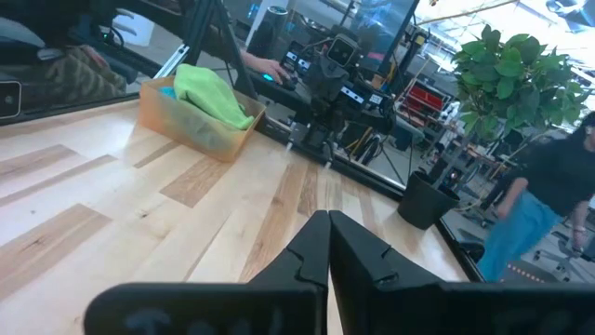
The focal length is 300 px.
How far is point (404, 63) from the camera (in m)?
1.569
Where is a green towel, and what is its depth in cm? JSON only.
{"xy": [201, 88], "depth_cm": 53.6}
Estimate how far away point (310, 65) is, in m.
0.576
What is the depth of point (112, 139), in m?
0.422
